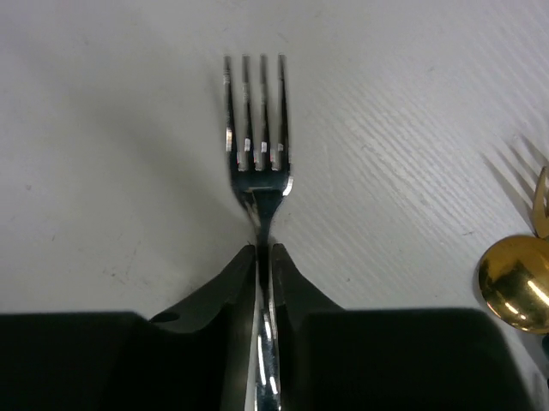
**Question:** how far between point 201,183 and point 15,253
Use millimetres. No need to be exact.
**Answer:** approximately 90 mm

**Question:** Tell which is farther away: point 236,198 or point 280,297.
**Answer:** point 236,198

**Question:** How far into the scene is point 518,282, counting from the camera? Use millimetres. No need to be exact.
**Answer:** approximately 152 mm

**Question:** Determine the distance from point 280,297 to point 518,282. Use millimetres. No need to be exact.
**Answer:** approximately 128 mm

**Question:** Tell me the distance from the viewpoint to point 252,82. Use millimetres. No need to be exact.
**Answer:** approximately 136 mm

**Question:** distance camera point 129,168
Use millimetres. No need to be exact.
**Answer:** approximately 143 mm

